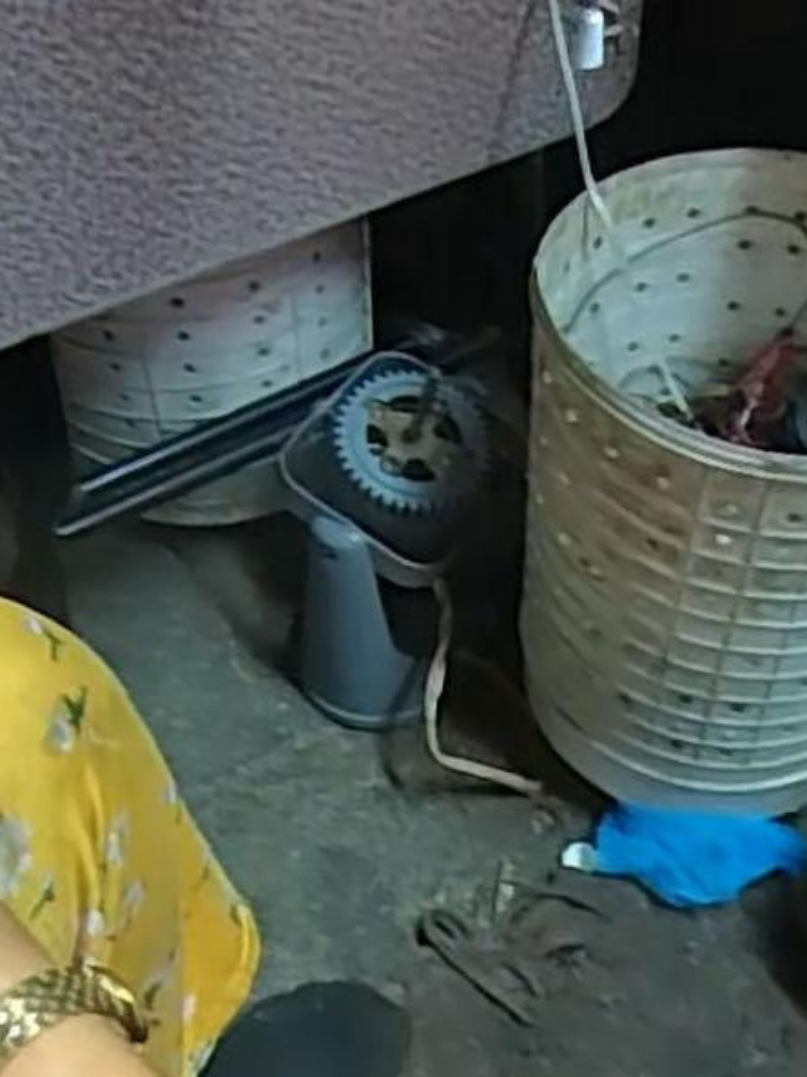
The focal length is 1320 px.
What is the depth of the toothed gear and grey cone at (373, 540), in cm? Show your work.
Opposite edges: (425, 360), (314, 706)
Physical span: about 26.3 cm
Span in the image = sqrt((425 - 314)^2 + (706 - 360)^2) = 363 px
Depth = focal length * physical span / span in the image = 1320 * 26.3 / 363 = 95.6 cm
